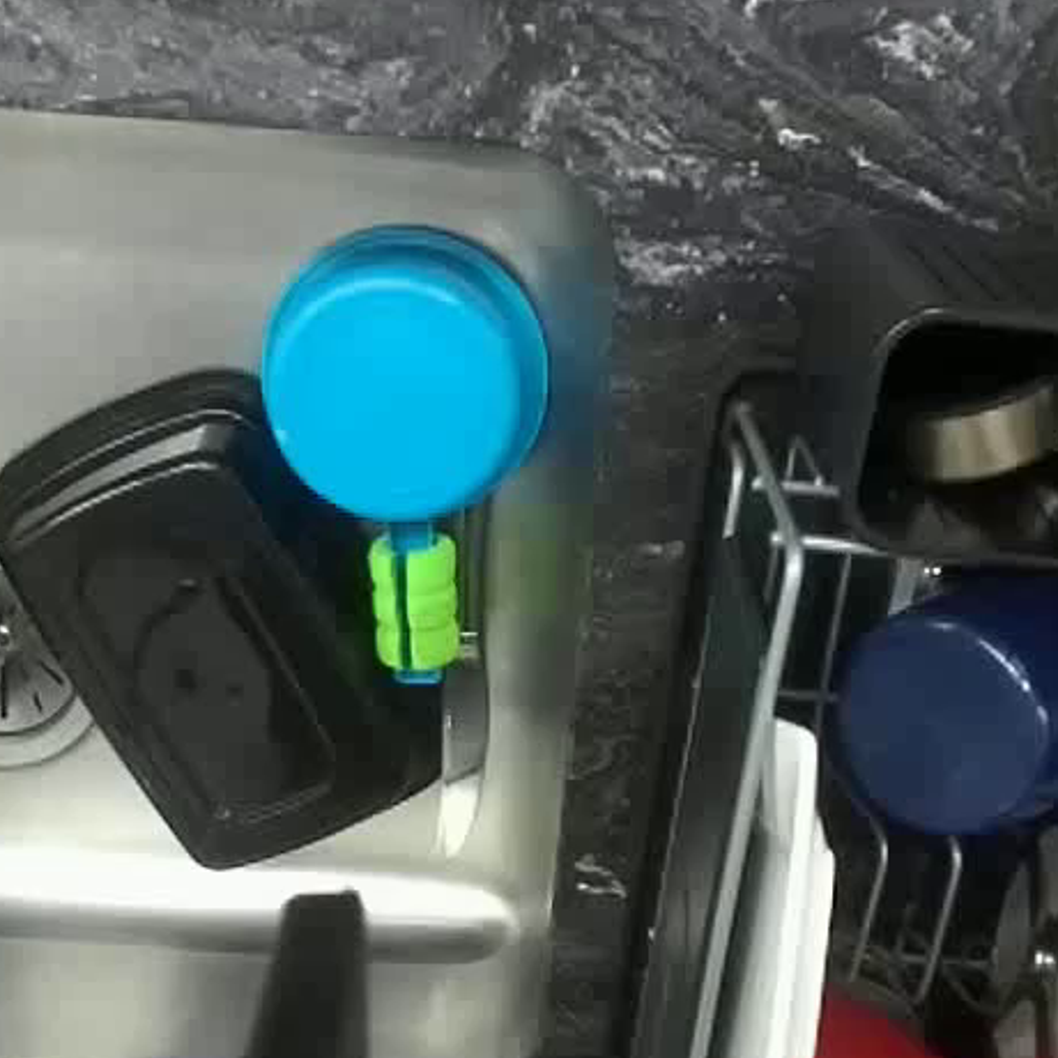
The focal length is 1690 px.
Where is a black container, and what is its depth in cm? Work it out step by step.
Pixel: (178, 555)
Opposite edges: (98, 410), (351, 824)
Size in pixels = √((351 - 98)² + (824 - 410)²) = 485 px
True size ≈ 21.1 cm
Distance from the camera = focal length × true size / size in pixels = 1690 × 21.1 / 485 = 73.5 cm
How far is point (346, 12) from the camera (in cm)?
50.0
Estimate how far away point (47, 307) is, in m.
0.67
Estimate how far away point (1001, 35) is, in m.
0.51
